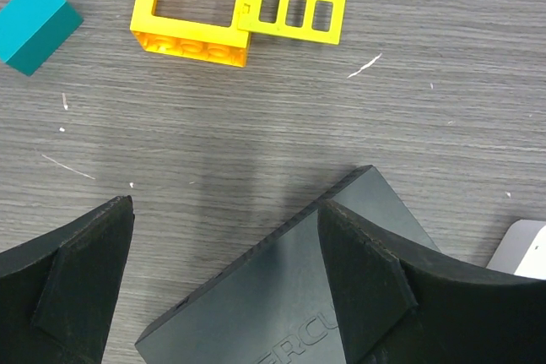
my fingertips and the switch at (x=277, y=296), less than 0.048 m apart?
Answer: Nope.
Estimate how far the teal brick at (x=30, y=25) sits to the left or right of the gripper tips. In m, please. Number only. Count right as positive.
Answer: -0.110
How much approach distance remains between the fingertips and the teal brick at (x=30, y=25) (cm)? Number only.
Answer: 10.8
